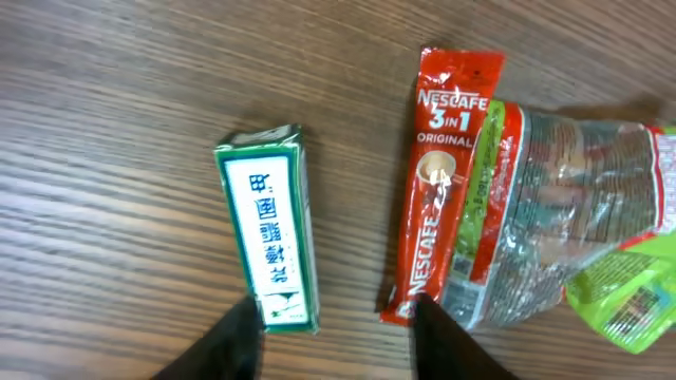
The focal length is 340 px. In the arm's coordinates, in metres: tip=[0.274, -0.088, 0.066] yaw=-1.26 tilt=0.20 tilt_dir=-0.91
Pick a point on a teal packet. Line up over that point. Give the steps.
Teal packet: pixel (276, 280)
Where the gripper would land: (306, 198)
Offset right in the image ≈ -0.017 m
Offset up in the image ≈ -0.021 m
Image right, in the arm's axes = (cos(yaw), sin(yaw)) = (cos(-1.26), sin(-1.26)) = (0.306, -0.952)
Image up, in the arm's axes = (-sin(yaw), cos(yaw)) = (0.952, 0.306)
Move = offset right * image right + offset up * image up = -0.017 * (0.306, -0.952) + (-0.021) * (0.952, 0.306) = (-0.025, 0.010) m
Target = tip + move = (0.274, -0.088) + (-0.025, 0.010) = (0.249, -0.078) m
Distance to move = sqrt((-0.025)^2 + 0.010^2) = 0.027 m
Lined up to begin with (within 0.02 m)? 0.027 >= 0.02, so no
